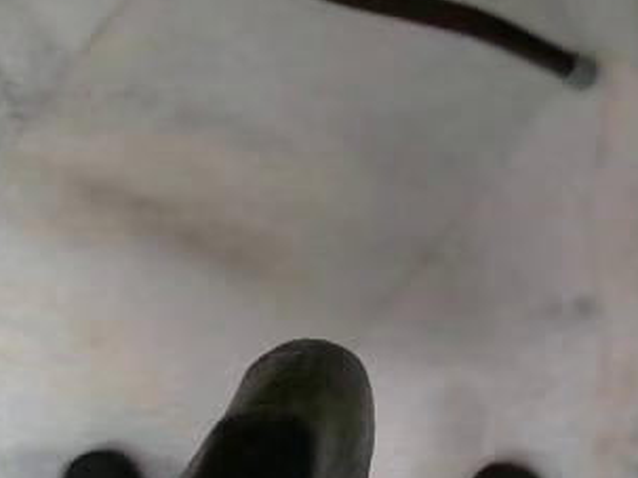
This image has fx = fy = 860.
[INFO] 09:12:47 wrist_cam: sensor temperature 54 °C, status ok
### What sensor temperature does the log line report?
54 °C

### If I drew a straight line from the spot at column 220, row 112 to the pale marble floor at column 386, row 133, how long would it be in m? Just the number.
0.136

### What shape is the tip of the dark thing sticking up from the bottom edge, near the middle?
Rounded, like a blunt dome

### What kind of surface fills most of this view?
It is a pale, smooth surface with faint marks, like a stone or tiled floor.

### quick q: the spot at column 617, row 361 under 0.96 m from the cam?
Yep.

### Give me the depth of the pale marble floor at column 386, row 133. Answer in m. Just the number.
0.682

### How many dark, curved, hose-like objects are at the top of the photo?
There is one.

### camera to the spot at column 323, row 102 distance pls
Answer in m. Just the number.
0.695

